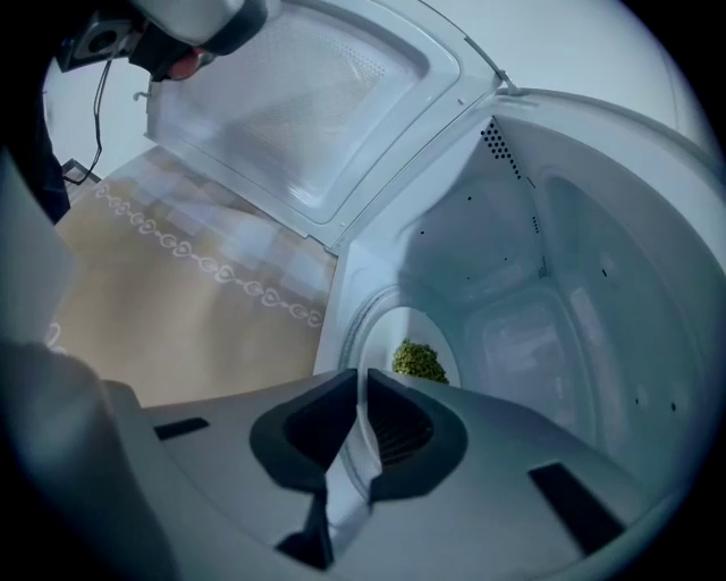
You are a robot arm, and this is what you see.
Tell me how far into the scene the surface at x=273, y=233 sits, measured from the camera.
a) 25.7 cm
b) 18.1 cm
b
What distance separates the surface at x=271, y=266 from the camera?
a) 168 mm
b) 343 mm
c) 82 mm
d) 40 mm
a
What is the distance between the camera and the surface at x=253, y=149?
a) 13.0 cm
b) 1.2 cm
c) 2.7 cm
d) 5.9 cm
a
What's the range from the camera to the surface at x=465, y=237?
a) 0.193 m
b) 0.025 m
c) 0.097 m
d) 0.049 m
a
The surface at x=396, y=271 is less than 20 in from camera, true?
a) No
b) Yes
b
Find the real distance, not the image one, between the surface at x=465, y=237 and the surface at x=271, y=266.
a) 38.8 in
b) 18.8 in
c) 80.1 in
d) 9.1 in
d
